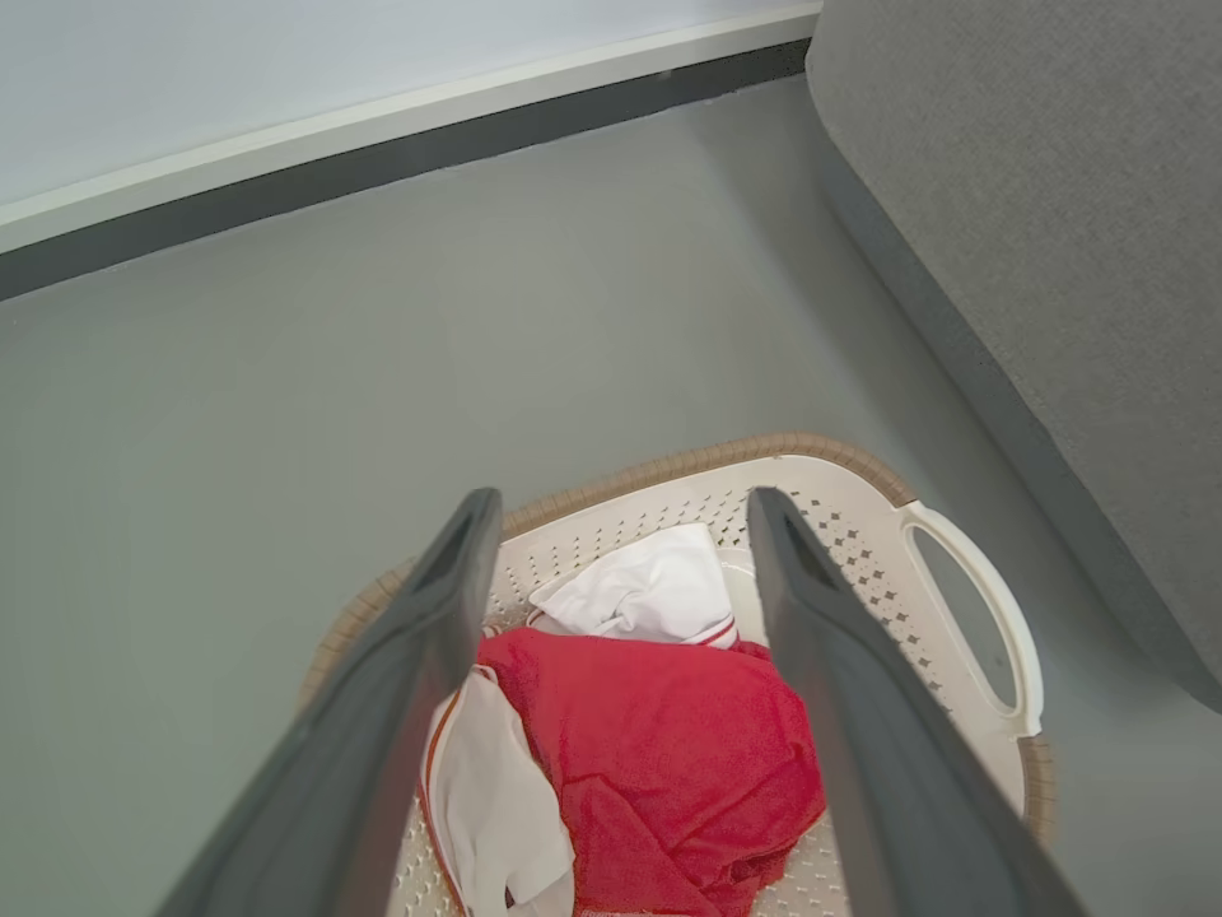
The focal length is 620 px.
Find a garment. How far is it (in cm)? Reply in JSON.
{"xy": [651, 590], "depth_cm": 36.5}
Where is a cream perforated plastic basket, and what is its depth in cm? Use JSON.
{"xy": [572, 526], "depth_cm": 30.8}
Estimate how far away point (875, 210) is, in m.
0.422
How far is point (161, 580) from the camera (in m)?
0.386
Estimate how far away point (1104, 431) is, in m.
0.336
